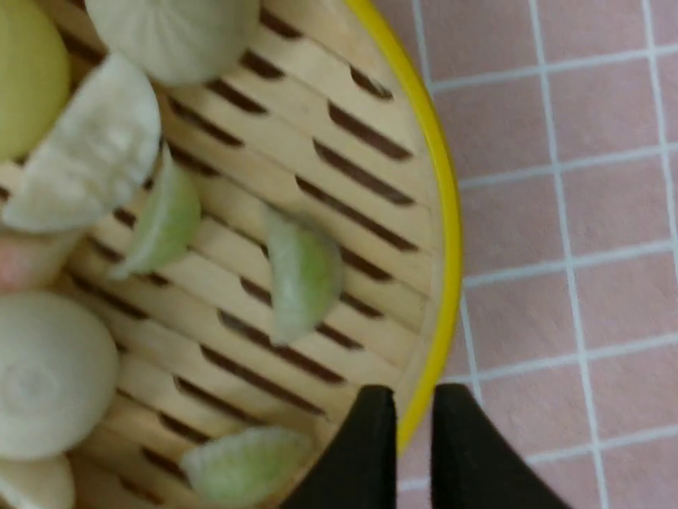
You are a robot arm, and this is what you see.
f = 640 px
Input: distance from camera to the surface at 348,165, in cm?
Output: 22.4 cm
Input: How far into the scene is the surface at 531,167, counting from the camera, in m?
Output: 0.264 m
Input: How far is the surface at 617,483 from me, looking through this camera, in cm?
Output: 27.3 cm
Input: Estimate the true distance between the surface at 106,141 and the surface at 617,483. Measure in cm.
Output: 24.7 cm
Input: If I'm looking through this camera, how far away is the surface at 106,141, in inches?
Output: 8.5 in
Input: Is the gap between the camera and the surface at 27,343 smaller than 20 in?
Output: yes
